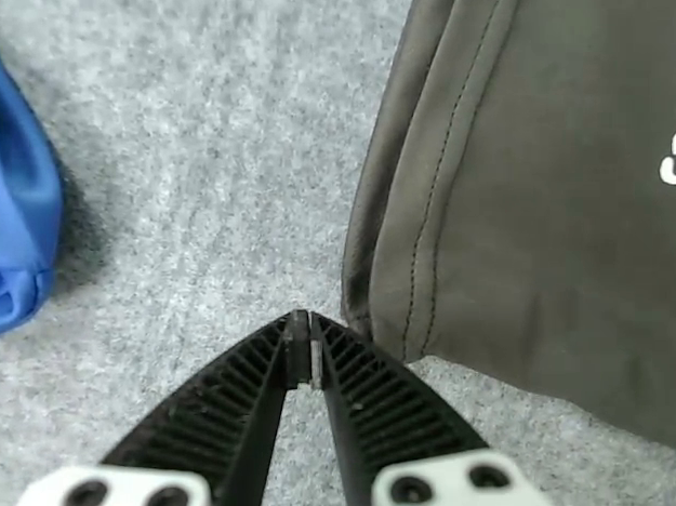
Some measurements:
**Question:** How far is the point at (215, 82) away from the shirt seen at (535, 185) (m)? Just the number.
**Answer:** 0.097

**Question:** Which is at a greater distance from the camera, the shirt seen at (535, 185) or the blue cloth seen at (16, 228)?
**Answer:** shirt

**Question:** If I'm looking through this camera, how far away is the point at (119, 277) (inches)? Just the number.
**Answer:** 5.9

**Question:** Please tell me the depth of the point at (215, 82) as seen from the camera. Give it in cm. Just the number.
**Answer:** 13.6

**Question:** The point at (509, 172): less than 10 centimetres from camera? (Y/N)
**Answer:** N

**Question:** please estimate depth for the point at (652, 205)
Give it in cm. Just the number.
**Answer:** 14.8

